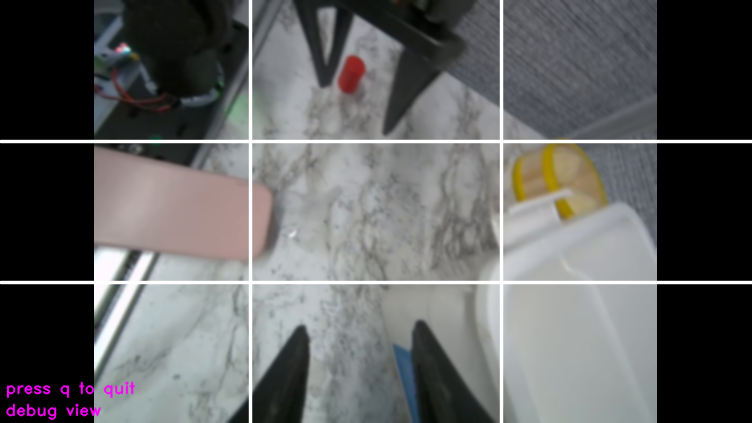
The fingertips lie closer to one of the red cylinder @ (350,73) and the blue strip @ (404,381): the blue strip.
